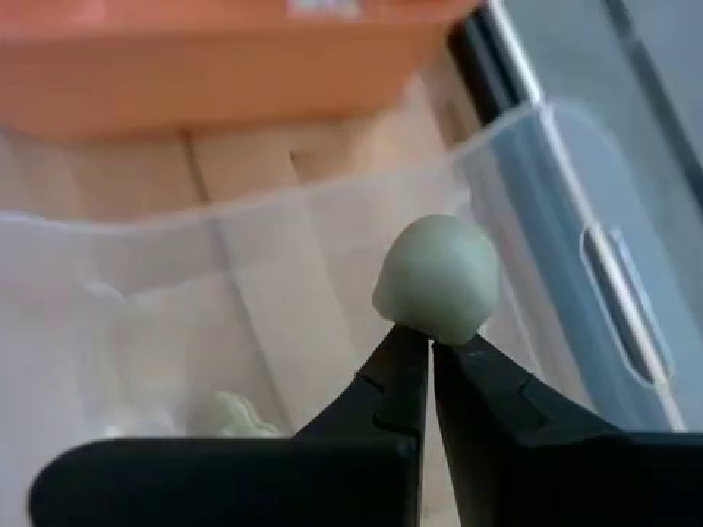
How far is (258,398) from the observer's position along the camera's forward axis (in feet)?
0.62

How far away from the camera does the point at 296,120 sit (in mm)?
223

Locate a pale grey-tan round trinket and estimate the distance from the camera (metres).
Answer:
(435,278), 0.091 metres

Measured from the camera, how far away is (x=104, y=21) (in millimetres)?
137

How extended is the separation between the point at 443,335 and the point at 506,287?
13.6 cm

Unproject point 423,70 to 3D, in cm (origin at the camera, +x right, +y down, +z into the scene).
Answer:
(3.7, -9.9, 24.0)

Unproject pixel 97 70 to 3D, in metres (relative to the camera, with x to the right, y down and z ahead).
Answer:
(-0.079, -0.060, 0.154)

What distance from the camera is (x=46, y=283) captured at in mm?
192

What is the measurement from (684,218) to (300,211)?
315 millimetres

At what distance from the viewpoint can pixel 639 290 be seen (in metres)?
0.15

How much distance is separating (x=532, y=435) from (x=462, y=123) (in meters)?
0.20

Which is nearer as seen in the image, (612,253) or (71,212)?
(612,253)

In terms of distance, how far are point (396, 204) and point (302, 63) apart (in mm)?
76

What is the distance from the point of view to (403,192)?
0.22 metres

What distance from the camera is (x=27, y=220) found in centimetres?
19.7

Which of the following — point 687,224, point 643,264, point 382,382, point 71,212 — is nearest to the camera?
point 382,382

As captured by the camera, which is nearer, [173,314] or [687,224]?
[173,314]

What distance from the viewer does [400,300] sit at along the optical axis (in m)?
0.10
